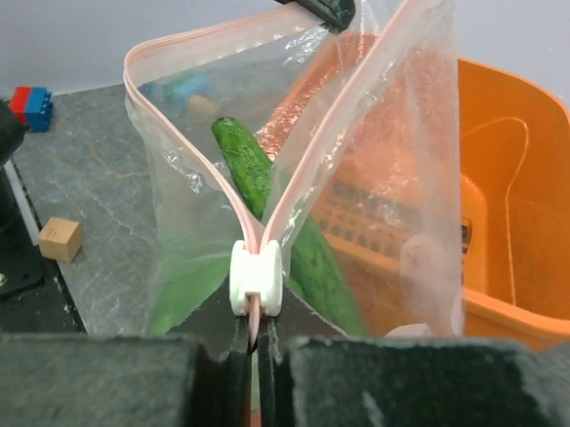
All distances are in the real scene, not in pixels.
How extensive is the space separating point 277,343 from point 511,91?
55.0 cm

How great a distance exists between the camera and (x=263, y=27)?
8.05 inches

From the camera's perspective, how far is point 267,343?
7.5cm

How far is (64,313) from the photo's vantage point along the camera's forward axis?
1.213 feet

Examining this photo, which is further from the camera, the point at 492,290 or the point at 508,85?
the point at 508,85

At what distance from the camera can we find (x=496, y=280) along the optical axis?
454 millimetres

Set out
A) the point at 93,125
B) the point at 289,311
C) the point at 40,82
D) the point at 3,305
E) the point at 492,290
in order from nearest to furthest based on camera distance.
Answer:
1. the point at 289,311
2. the point at 3,305
3. the point at 492,290
4. the point at 93,125
5. the point at 40,82

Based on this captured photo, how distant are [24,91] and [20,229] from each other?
9.28 inches

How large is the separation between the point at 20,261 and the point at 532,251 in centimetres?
49.1

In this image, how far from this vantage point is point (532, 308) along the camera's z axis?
1.224 ft

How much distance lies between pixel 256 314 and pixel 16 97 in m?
0.585

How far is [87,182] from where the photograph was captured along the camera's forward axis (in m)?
0.489

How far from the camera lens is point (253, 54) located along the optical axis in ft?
0.673

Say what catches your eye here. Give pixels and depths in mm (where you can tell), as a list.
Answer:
- long green cucumber [248,158]
- white slider [256,275]: 99 mm

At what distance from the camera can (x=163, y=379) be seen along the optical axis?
0.103ft

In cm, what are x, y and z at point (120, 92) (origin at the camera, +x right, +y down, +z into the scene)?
(-25.5, -18.8, 63.6)

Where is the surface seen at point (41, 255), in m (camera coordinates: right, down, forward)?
(-0.243, 0.042, 0.405)

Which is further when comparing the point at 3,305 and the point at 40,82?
the point at 40,82
